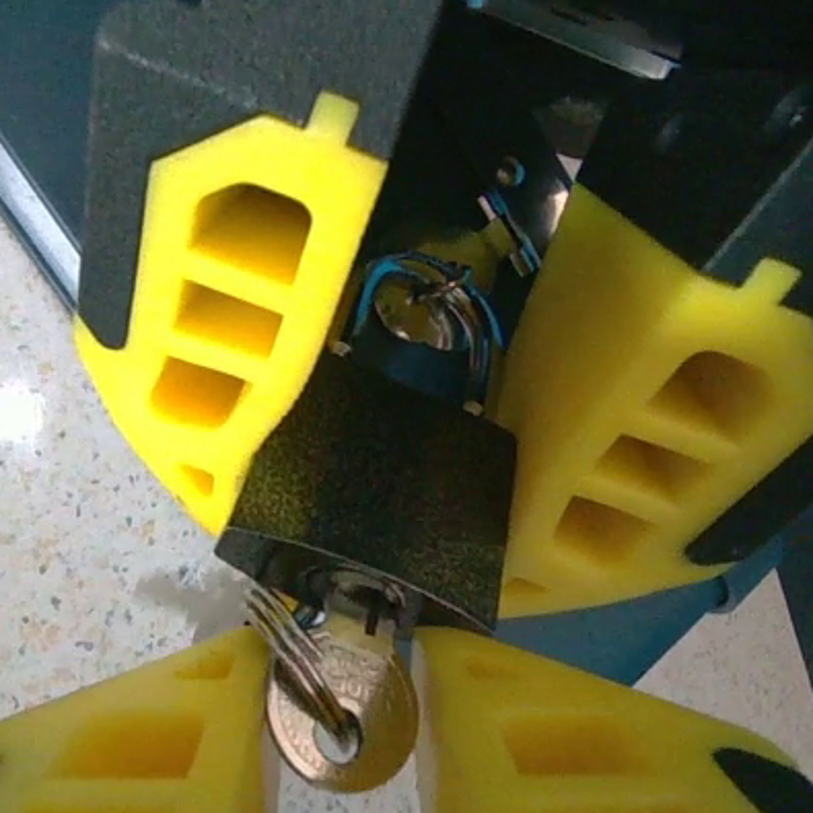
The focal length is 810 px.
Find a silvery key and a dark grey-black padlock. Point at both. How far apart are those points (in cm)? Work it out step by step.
Silvery key: pixel (346, 721), depth ≈ 8.8 cm
Dark grey-black padlock: pixel (375, 482), depth ≈ 8.9 cm
Difference across the image ≈ 2.6 cm
Depth difference = 8.9 − 8.8 = 0.1 cm
Total distance = √(difference across the image² + depth difference²) = √(2.6² + 0.1²) = 2.6 cm
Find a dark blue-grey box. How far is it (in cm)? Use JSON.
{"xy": [13, 38], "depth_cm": 11.5}
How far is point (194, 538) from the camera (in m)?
0.238
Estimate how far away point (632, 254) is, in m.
0.078
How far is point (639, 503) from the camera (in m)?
0.086
